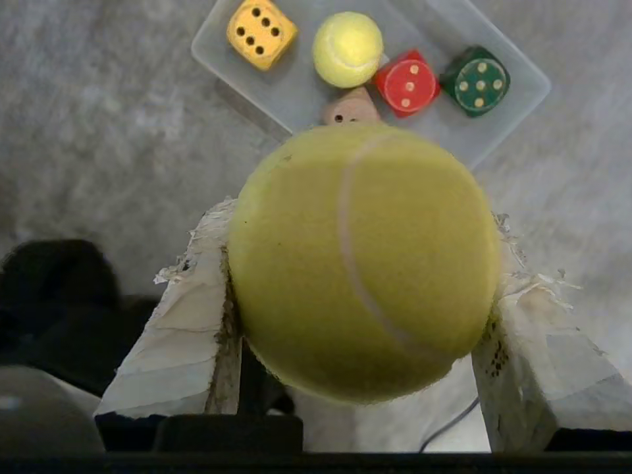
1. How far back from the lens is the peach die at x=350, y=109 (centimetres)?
38.9 centimeters
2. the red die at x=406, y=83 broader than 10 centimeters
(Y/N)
N
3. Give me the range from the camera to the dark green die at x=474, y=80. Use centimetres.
37.6 centimeters
